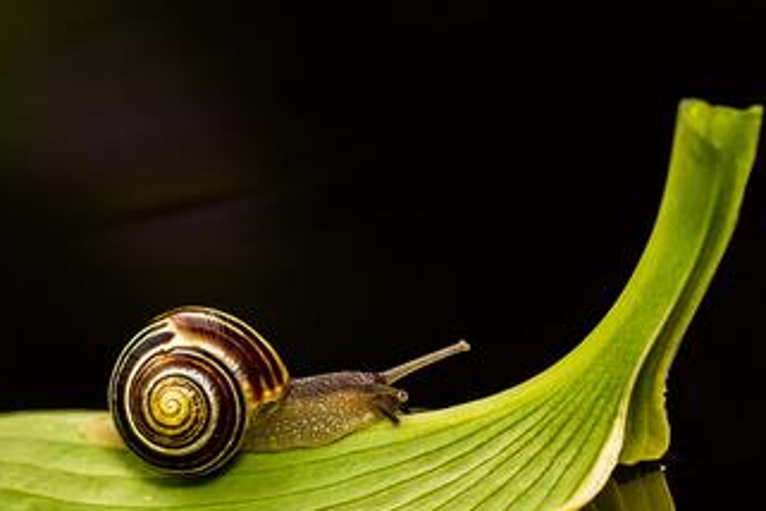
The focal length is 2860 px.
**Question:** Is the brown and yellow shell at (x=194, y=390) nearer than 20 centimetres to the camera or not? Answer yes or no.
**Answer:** No.

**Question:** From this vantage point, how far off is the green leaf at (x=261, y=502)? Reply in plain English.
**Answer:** The depth of the green leaf at (x=261, y=502) is 33.4 centimetres.

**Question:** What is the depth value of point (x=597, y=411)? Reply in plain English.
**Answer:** The scene depth at point (x=597, y=411) is 31.9 centimetres.

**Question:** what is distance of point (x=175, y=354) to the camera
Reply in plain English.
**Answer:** Seen from the camera, point (x=175, y=354) lies at a depth of 33.4 centimetres.

